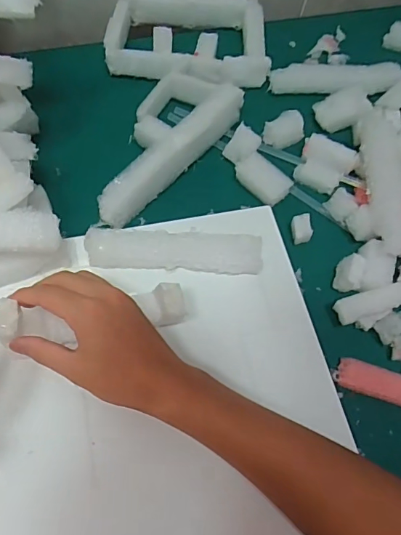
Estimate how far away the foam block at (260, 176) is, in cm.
45.1
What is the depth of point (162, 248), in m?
0.407
